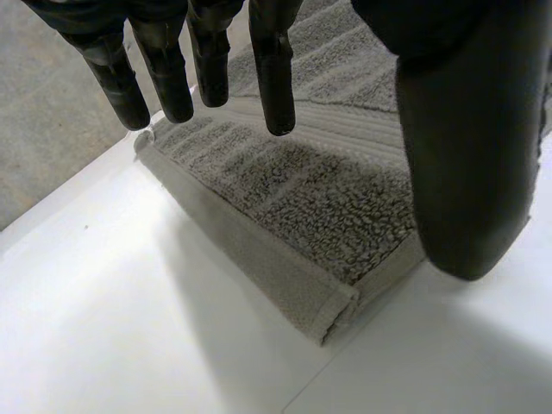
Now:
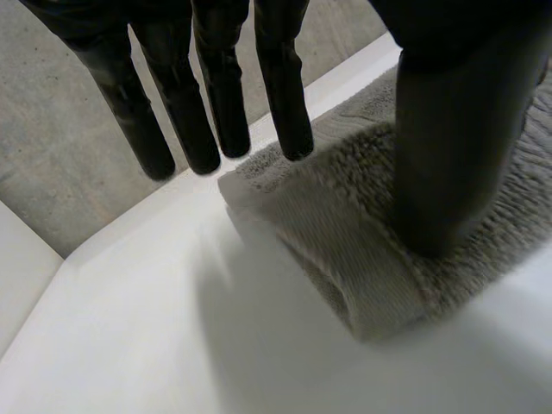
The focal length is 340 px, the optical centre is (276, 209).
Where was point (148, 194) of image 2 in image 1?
[72, 175]
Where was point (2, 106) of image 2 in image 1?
out of view
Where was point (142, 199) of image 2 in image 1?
[66, 180]
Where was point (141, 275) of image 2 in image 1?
[71, 250]
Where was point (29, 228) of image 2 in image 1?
out of view
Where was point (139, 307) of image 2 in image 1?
[72, 277]
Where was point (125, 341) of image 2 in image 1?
[61, 307]
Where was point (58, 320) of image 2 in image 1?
out of view
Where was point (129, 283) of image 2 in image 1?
[60, 259]
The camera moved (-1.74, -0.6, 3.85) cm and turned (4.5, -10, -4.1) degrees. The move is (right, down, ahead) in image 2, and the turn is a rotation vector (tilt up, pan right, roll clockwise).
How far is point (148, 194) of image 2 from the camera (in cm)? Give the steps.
In image 1: (72, 175)
Lens distortion: small
With the camera's turn undone = (72, 175) rotated by (-4.5, 10, 4.1) degrees = (148, 192)
Shift in y = 192 - 194 = -2 px, too small to triangulate
Estimated depth ≈ 54.2 cm
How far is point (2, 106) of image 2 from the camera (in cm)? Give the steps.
In image 1: out of view, so can't triangulate
Estimated depth ≈ 45.2 cm
